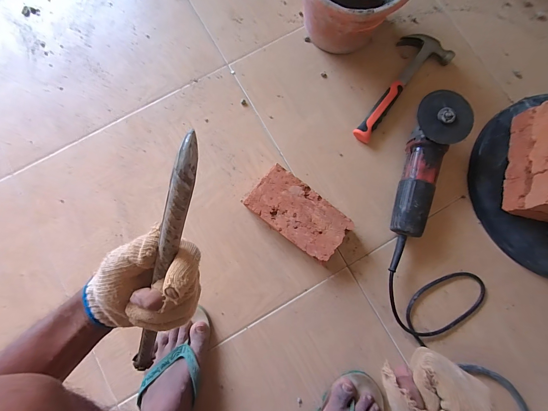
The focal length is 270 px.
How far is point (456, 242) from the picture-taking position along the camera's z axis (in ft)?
1.802

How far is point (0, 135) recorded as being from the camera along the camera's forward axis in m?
0.571

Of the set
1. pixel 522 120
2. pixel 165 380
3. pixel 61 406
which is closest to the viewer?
pixel 61 406

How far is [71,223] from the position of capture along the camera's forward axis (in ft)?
1.784

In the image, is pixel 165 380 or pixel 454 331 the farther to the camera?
pixel 454 331

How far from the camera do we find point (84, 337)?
274mm

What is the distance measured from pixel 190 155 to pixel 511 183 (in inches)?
23.30

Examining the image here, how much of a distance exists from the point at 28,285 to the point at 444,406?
0.688 meters

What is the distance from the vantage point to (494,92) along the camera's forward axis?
59.2 cm

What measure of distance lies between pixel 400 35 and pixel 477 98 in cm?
21.4

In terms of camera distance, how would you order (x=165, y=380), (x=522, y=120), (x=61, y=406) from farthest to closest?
(x=522, y=120), (x=165, y=380), (x=61, y=406)

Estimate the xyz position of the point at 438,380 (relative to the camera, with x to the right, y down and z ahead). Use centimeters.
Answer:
(14.8, 15.7, 24.5)

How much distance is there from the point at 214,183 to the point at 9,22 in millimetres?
610

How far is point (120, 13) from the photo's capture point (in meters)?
0.614

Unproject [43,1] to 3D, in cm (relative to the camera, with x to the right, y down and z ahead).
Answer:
(-53.1, -47.0, 62.5)

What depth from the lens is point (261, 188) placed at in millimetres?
507

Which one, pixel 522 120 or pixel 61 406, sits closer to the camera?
pixel 61 406

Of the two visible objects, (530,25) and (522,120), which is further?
(530,25)

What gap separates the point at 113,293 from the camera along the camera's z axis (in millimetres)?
236

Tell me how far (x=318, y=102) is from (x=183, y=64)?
0.308m

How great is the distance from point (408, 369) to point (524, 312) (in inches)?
16.45

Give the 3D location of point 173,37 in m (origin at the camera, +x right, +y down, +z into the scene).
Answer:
(-0.227, -0.378, 0.612)

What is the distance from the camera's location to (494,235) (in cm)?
54.3
